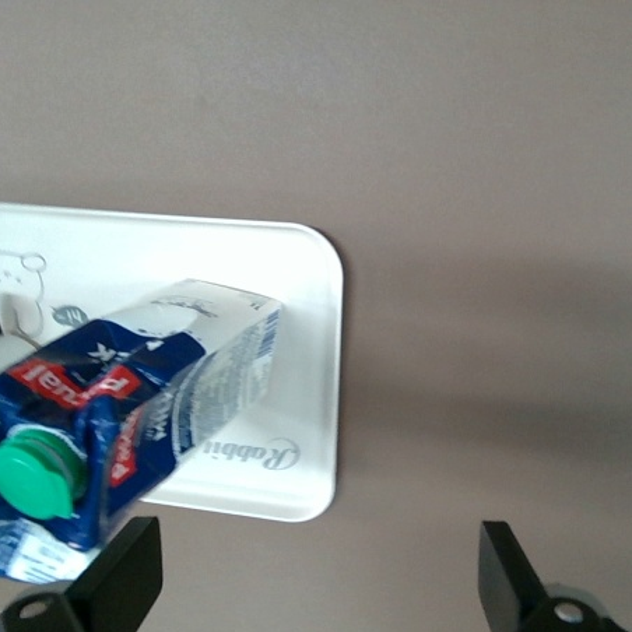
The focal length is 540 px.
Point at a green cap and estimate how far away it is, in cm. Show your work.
Pixel: (32, 467)
Edges: (5, 440), (72, 507)
Span in pixels = √((72 - 5)² + (507 - 440)²) = 95 px
True span ≈ 3.3 cm
Distance from the camera = focal length × true span / span in pixels = 540 × 3.3 / 95 = 18.8 cm
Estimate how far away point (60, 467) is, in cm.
18.5
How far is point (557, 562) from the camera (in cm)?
38.9
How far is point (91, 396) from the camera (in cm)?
20.6
